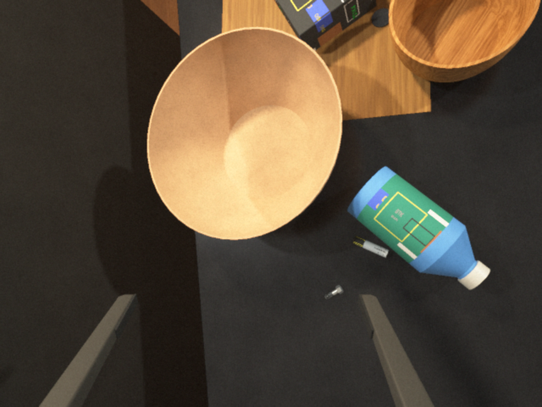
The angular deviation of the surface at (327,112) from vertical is 30°.
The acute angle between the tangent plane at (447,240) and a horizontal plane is 16°.
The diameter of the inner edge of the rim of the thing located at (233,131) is 25.0 cm.
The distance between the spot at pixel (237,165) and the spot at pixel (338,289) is 23.0 cm.
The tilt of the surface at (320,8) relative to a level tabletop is 0°.
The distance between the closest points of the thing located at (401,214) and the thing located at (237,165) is 3.8 cm.
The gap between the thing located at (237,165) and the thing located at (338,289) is 11.6 cm.
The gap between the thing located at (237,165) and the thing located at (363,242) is 8.2 cm.
